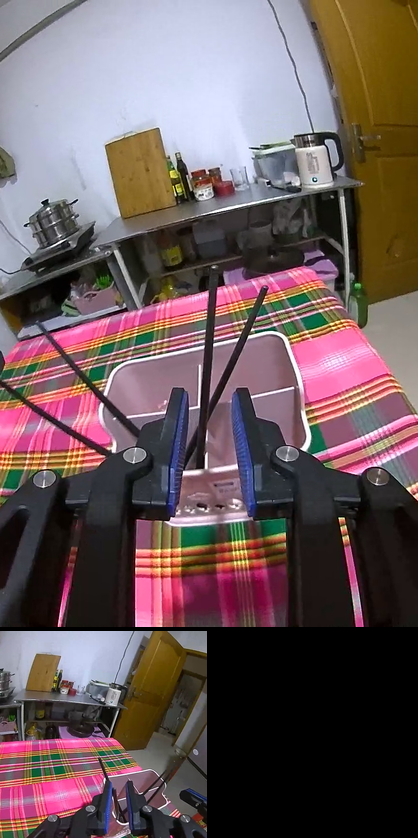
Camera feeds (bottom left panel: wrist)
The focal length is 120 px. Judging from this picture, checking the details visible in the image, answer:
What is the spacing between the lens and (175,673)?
4.989 feet

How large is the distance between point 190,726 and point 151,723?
1334 millimetres

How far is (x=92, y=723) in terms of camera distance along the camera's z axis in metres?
1.579

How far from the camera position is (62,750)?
1.605ft

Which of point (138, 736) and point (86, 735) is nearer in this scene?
point (86, 735)

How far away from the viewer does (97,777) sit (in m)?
0.409

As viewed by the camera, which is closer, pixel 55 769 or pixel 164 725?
pixel 55 769

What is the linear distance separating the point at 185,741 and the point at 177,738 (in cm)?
25.0

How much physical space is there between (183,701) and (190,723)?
1.218 meters

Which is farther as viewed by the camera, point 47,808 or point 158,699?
point 158,699

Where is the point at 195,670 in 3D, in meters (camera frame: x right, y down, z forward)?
(2.135, -1.707, 2.137)

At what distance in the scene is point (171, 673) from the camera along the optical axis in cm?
149.9

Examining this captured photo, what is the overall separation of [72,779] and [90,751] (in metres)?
0.186

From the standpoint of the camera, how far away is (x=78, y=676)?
1.425 m

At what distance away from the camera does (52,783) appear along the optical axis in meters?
0.333

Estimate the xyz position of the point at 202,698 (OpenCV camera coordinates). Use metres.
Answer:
(2.182, -0.930, 2.057)

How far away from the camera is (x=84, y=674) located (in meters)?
1.441

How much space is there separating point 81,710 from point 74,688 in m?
0.293

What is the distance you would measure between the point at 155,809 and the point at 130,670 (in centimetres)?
190.8

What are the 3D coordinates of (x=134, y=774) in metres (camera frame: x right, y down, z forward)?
(0.071, 0.092, 0.270)

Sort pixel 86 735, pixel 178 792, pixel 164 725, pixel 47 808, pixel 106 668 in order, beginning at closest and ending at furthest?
1. pixel 47 808
2. pixel 178 792
3. pixel 86 735
4. pixel 106 668
5. pixel 164 725

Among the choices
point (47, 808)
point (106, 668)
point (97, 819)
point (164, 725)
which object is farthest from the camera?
point (164, 725)

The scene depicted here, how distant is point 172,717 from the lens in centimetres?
343.8
